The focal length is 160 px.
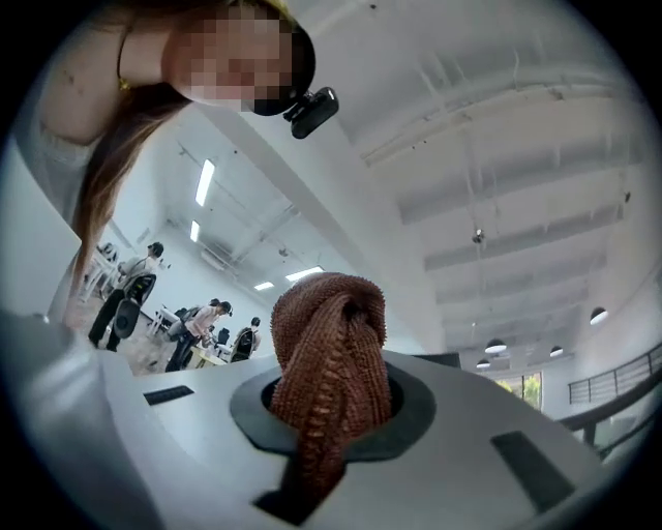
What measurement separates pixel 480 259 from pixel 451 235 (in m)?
0.953

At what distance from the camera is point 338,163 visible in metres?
1.489

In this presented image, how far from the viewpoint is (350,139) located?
70.03 inches

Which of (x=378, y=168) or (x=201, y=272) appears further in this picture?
(x=201, y=272)

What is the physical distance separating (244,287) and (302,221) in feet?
15.423

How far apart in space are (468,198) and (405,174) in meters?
1.095

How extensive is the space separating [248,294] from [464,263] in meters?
7.592

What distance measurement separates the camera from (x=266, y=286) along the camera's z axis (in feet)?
16.879

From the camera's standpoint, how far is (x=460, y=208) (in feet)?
6.861

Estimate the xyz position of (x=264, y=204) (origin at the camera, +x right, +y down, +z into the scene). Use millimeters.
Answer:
(-1575, -1401, 3187)

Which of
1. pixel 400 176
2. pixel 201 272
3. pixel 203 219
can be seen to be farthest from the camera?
pixel 201 272

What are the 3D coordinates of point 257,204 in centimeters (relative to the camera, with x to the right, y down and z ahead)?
(-178.2, -143.8, 323.3)

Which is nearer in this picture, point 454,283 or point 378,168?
point 378,168

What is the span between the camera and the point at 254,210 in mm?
3405

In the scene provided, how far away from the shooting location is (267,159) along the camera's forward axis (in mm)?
969

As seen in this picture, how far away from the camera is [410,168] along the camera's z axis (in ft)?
6.337

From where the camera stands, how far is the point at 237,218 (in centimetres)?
379.9
